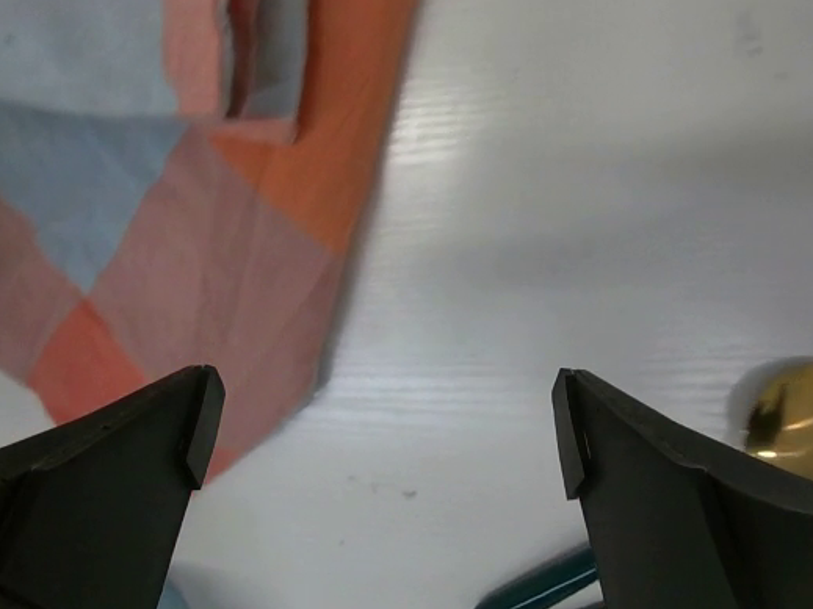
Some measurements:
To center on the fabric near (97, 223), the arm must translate left.
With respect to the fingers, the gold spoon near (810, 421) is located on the right.
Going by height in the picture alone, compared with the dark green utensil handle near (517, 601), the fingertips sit higher.
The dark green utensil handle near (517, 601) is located 168 millimeters from the end effector's fingertips.
